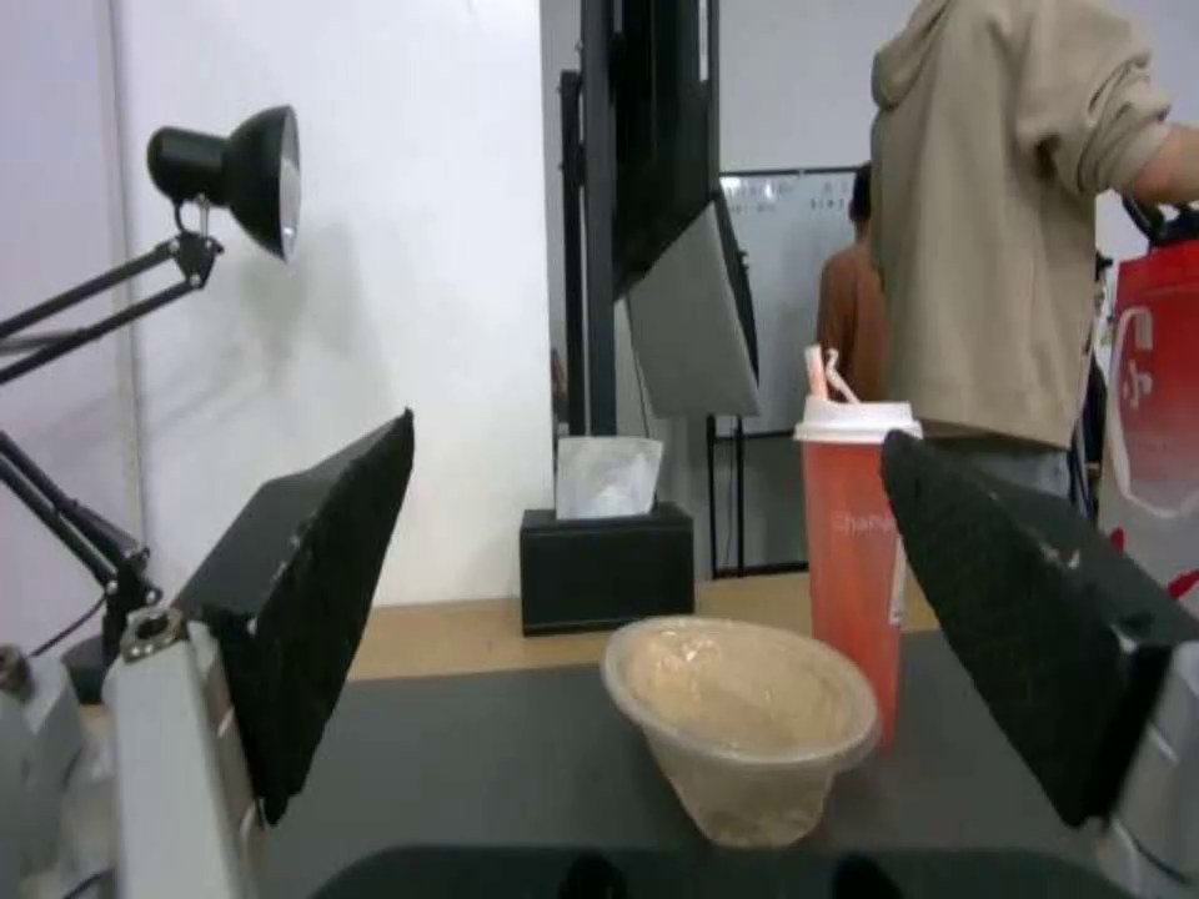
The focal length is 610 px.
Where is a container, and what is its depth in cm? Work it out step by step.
Location: (745, 711)
Edge pixels: (691, 617), (822, 815)
Size in the image = sqrt((822 - 691)^2 + (815 - 617)^2) = 237 px
True size ≈ 16.2 cm
Distance = focal length * true size / size in the image = 610 * 16.2 / 237 = 41.7 cm
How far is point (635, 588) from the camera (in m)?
0.68
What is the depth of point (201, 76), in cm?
76.8
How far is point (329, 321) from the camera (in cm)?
79.8
